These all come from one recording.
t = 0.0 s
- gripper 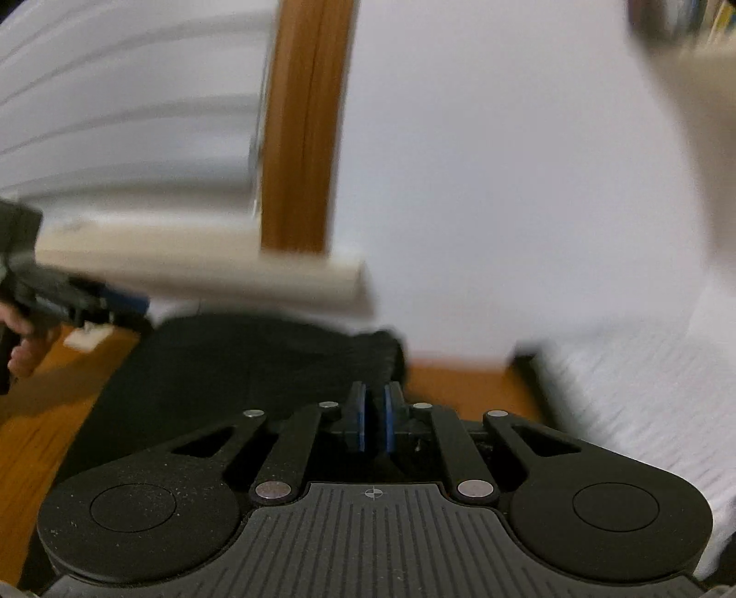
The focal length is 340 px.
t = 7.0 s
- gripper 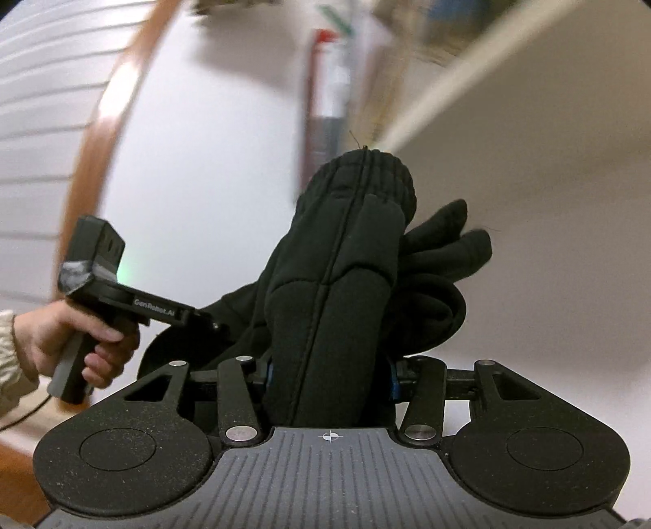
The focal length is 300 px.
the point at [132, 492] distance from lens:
4 cm
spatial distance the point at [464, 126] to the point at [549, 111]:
9 cm
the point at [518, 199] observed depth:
29 cm
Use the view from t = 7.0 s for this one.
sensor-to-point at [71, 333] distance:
18 cm
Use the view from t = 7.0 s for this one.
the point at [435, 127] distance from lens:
27 cm
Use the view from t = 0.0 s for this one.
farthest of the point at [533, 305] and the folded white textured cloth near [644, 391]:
The point at [533, 305]
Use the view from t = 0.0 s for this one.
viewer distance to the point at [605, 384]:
30 cm
